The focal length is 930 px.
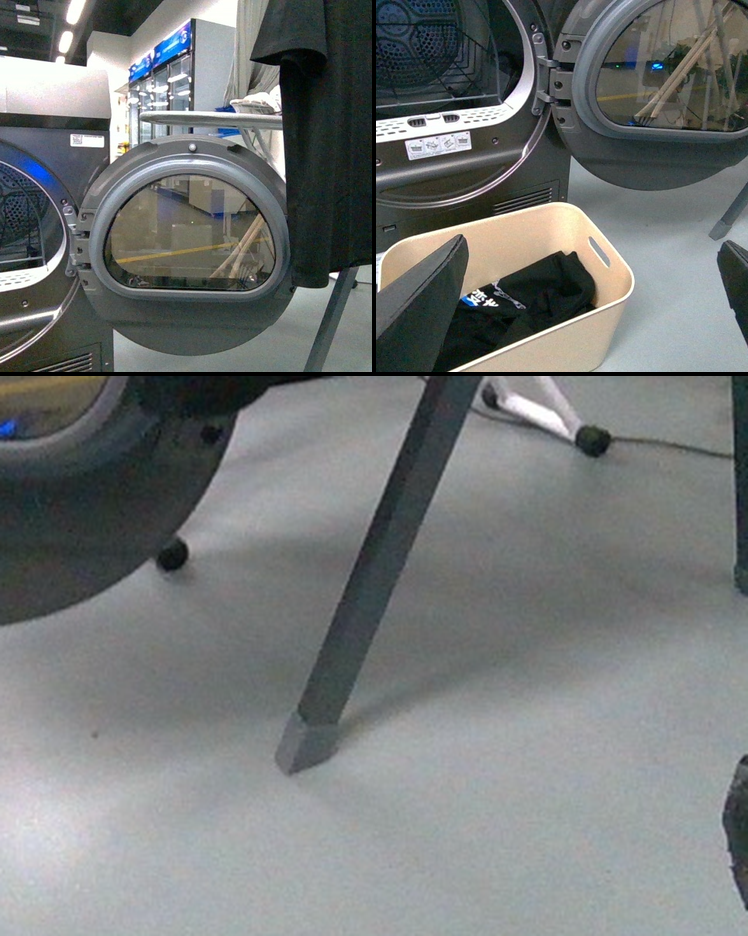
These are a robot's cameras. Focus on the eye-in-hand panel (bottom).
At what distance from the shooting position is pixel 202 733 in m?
0.931

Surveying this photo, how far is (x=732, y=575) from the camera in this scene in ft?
4.012

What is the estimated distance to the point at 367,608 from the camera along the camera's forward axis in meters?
0.849

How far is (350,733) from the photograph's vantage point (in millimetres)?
947
